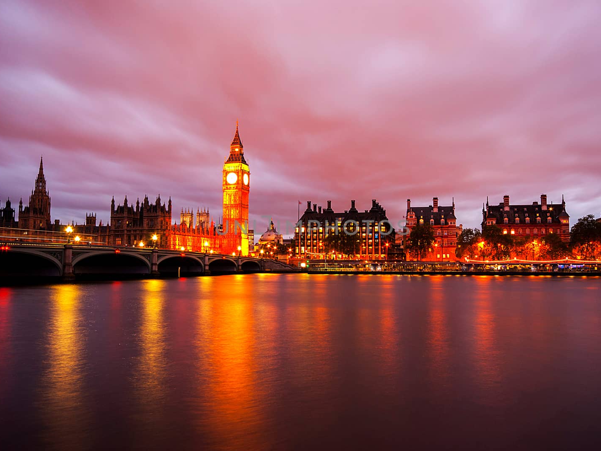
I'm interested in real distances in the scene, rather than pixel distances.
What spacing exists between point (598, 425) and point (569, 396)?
7.83 ft

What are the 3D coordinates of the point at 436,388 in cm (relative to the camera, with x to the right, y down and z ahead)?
(441, 528, 1373)

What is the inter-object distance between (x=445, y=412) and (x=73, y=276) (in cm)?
6732

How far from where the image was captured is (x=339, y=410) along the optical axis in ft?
38.0

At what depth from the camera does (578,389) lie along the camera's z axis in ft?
45.1

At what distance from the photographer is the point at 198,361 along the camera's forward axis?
17.7 m

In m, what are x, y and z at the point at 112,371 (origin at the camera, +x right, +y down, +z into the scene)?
(-6.86, 5.35, 15.84)

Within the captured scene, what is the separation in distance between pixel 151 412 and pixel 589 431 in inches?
438

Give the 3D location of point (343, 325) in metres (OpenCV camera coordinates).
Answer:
(2.76, 6.44, 27.48)

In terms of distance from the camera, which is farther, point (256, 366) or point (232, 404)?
point (256, 366)

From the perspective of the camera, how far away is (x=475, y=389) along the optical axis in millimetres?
13601

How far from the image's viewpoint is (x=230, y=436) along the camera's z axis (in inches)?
392

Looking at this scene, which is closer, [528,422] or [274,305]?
[528,422]

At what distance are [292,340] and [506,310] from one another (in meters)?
22.3

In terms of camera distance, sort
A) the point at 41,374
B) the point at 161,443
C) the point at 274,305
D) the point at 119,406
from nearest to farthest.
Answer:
the point at 161,443, the point at 119,406, the point at 41,374, the point at 274,305

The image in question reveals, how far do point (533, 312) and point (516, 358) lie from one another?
770 inches

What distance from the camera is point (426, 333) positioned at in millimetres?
24352

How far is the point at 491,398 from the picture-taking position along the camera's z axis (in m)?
12.7

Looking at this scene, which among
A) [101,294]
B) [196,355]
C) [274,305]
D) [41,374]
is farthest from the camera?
[101,294]

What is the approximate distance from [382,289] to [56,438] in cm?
5732

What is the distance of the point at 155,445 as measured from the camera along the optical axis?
9.51m

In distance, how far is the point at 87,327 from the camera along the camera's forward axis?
2587 cm
